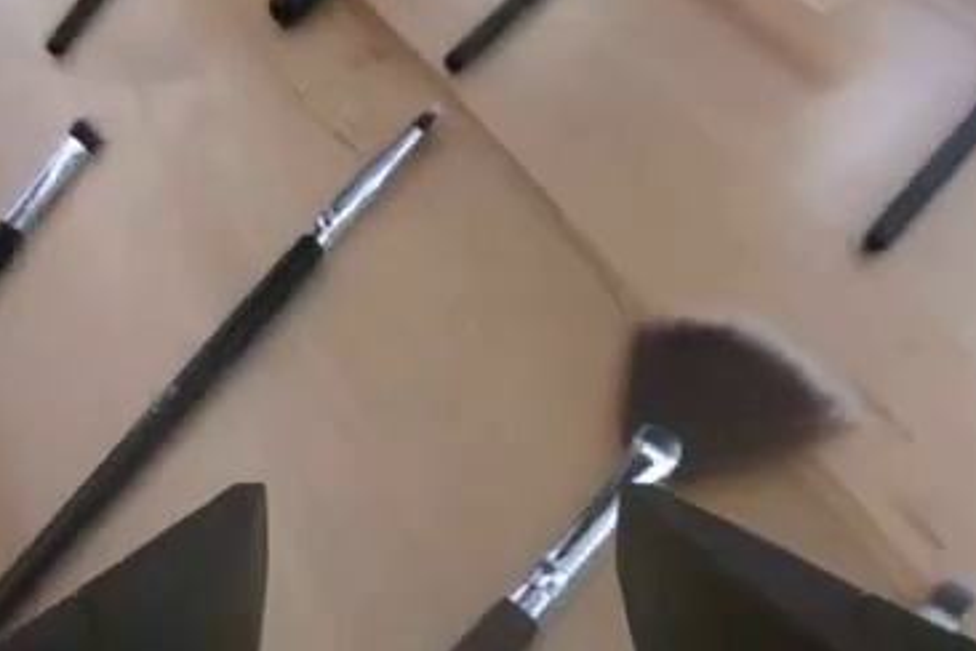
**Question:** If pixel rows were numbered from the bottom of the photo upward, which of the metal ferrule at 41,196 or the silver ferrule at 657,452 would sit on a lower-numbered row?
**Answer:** the silver ferrule

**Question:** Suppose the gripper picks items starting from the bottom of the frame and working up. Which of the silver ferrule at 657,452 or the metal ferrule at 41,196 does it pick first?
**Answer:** the silver ferrule

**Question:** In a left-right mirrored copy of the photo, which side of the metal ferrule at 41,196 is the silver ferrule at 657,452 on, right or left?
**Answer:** left

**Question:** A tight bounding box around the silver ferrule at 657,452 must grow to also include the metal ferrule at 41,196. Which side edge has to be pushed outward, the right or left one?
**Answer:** left

